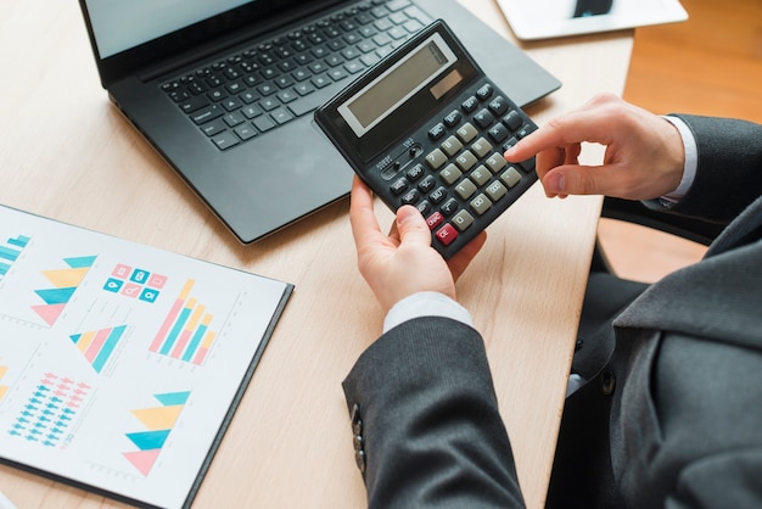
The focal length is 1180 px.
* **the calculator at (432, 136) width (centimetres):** 16.0
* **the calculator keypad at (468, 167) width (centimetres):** 10.1
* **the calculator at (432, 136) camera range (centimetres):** 103.3
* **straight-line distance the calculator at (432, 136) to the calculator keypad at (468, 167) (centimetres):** 4.1
